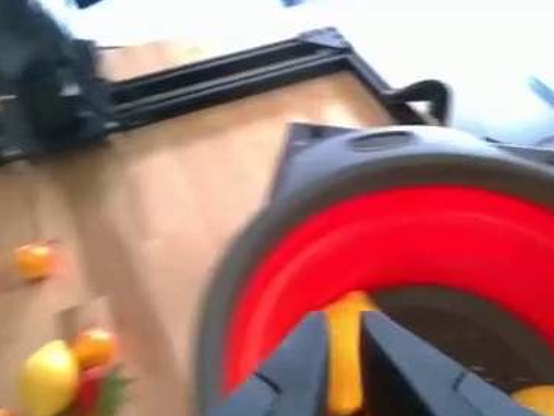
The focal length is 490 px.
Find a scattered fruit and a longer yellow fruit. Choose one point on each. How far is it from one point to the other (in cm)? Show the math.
Scattered fruit: pixel (51, 371), depth ≈ 35.2 cm
Longer yellow fruit: pixel (346, 394), depth ≈ 20.5 cm
Difference across the image ≈ 20.4 cm
Depth difference = 35.2 − 20.5 = 14.7 cm
Distance = √(difference across the image² + depth difference²) = √(20.4² + 14.7²) = 25.1 cm
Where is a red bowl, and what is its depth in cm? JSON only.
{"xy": [523, 239], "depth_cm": 23.2}
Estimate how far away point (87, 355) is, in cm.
37.3
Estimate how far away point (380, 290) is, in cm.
25.3
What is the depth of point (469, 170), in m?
0.230
